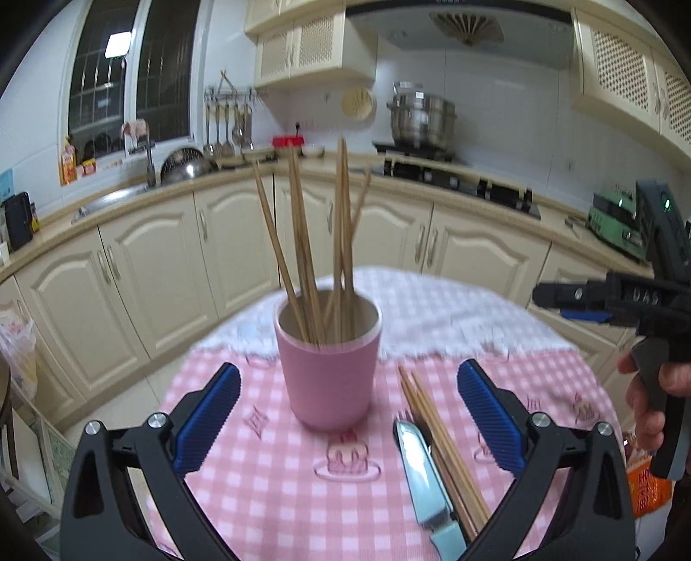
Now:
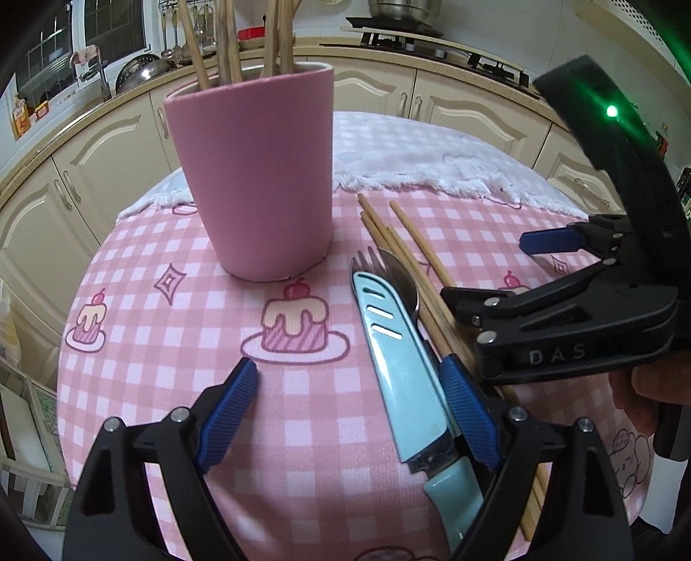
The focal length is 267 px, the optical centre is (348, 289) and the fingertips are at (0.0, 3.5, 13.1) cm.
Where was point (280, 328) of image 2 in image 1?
[338, 459]
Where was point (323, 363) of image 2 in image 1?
[365, 481]
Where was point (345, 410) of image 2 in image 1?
[377, 504]
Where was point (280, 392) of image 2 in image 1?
[339, 495]
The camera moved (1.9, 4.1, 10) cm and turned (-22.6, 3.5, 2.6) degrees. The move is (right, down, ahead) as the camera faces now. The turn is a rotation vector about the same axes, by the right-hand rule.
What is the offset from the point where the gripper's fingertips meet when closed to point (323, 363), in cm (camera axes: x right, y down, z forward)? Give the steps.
Match in image 1: (365, 481)
Lens distortion: too large to triangulate
Estimated depth ≈ 12.5 cm
Right of the camera = (x - centre x) × depth / focal length = (323 - 348) × 12.5 / 267 = -1.2 cm
Down from the camera = (y - centre y) × depth / focal length = (363 - 289) × 12.5 / 267 = 3.5 cm
Offset = (right, down, depth) - fingertips = (-1.2, 3.5, 12.5) - (0.0, 3.5, 13.1) = (-1.2, 0.0, -0.6) cm
If I closed now, would that point be between the fingertips? yes
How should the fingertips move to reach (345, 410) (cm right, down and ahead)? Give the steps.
Match in image 1: (377, 504)
Lens distortion: too large to triangulate
Estimated depth ≈ 11.2 cm
Right of the camera ≈ -0.1 cm
Down from the camera ≈ 5.5 cm
Offset = (right, down, depth) - fingertips = (-0.1, 5.5, 11.2) - (0.0, 3.5, 13.1) = (-0.1, 2.0, -1.9) cm
If I closed now, would that point be between the fingertips? maybe
